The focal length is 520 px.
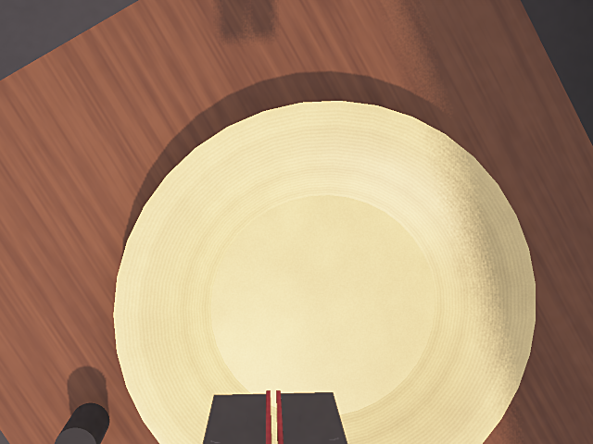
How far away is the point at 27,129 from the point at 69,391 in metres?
0.115

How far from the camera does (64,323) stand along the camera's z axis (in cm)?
21.9

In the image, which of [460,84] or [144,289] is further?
[460,84]

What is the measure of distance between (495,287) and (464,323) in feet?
0.067

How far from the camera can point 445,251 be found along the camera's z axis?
0.751 ft

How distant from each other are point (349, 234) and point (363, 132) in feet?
0.145

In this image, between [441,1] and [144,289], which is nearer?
[144,289]

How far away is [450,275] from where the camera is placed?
0.757ft

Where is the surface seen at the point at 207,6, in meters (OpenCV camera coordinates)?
(-0.037, -0.090, 0.214)

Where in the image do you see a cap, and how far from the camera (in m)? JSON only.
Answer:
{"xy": [85, 425], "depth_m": 0.204}

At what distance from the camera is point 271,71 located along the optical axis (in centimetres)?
22.0

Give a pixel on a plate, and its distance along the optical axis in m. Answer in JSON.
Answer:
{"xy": [328, 279], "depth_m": 0.228}

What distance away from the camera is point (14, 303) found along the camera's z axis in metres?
0.215

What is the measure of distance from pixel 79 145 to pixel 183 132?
0.044m

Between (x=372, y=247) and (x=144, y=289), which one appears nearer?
(x=144, y=289)

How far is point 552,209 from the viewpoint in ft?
0.793

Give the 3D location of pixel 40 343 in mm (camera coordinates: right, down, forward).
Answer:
(-111, 53, 218)

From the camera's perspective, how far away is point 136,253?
203 mm

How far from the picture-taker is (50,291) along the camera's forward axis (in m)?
0.217
